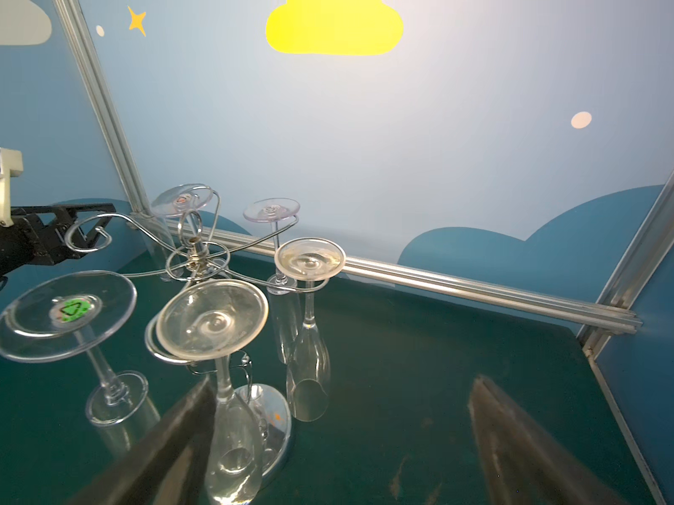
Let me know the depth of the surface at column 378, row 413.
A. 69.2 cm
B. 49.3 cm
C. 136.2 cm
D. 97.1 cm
B. 49.3 cm

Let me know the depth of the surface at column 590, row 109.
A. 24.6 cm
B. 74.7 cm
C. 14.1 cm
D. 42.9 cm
D. 42.9 cm

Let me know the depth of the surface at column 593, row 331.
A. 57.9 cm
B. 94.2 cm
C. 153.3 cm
A. 57.9 cm

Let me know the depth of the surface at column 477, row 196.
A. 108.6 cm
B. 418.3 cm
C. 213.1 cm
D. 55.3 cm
D. 55.3 cm

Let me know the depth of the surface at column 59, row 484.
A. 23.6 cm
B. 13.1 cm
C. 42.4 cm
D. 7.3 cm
C. 42.4 cm

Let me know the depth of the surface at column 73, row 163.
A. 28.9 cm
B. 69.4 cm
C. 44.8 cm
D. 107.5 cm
B. 69.4 cm

